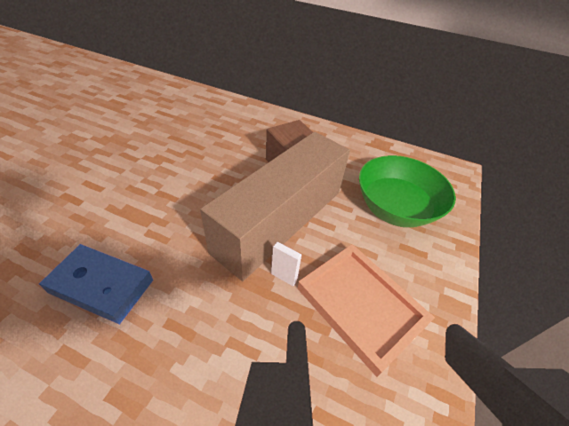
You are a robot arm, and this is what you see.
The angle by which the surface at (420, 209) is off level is 0 degrees.
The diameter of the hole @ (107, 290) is 0.3 inches.
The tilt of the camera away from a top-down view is 43 degrees.
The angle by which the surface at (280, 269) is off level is 90 degrees.
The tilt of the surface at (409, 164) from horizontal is 68 degrees.
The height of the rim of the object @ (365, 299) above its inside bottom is 0.3 inches.
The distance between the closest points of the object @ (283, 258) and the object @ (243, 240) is 0.6 inches.
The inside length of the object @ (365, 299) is 3.7 inches.
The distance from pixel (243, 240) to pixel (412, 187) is 11.1 inches.
